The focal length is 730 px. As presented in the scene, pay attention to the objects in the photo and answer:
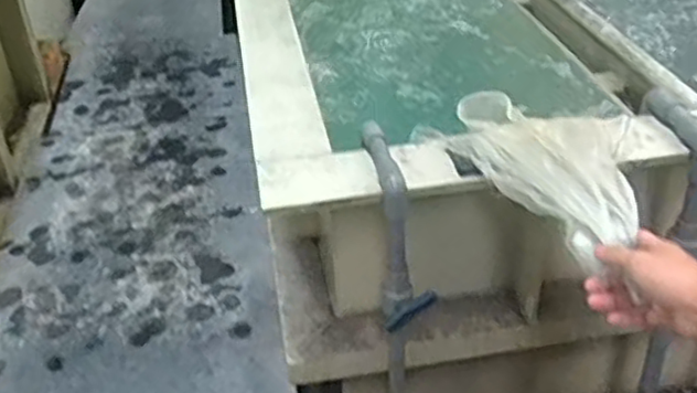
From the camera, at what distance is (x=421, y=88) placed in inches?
51.69

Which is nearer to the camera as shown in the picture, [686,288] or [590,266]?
[686,288]

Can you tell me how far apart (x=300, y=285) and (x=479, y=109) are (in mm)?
411

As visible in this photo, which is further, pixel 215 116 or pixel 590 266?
pixel 215 116

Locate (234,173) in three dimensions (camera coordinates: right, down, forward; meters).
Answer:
(-0.271, -0.054, 1.736)

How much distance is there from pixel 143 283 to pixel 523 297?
733 mm

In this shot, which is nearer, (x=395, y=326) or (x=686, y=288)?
(x=686, y=288)

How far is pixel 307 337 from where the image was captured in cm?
108.1

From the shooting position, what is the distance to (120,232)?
1563 millimetres

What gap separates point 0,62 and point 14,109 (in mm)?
133

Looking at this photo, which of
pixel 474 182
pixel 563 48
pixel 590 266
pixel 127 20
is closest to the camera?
pixel 590 266

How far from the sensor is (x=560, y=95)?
1276mm

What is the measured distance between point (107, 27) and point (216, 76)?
0.664 metres

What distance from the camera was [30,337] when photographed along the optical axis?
1.311 m

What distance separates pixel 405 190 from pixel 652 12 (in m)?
1.000

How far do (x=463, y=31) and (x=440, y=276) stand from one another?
0.605 meters

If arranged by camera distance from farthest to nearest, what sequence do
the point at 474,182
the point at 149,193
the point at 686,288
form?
the point at 149,193, the point at 474,182, the point at 686,288

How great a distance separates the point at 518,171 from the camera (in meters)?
0.859

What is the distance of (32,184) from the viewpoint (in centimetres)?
173.1

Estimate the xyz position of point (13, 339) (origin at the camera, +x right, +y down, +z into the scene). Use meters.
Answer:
(-0.600, 0.256, 1.310)

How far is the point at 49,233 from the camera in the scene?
1563 mm

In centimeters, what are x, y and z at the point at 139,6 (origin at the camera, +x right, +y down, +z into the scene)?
(-76.7, -69.9, 268.4)

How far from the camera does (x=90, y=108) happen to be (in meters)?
2.052
